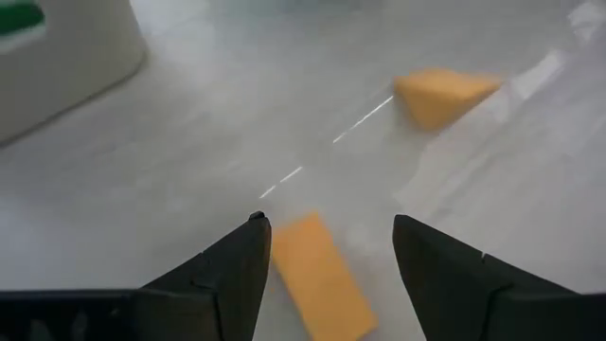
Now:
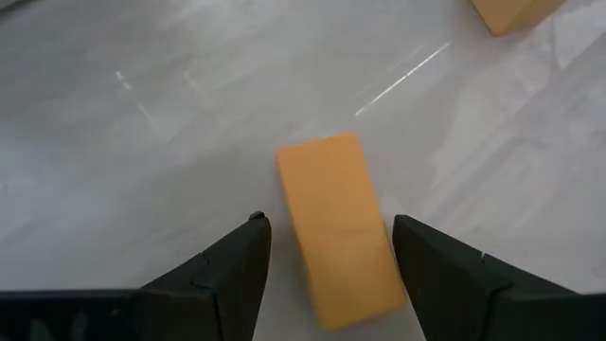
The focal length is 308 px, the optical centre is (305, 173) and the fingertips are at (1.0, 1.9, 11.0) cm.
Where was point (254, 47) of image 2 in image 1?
[248, 136]
